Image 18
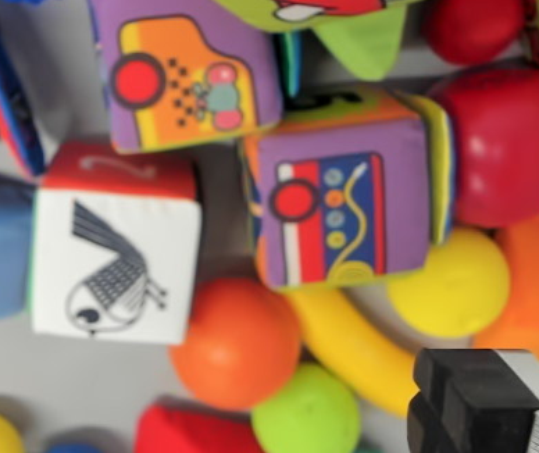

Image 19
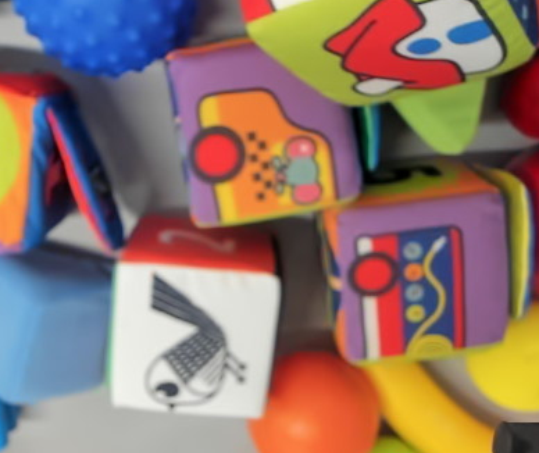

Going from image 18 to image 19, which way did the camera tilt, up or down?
up
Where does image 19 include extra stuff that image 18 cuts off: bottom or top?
top
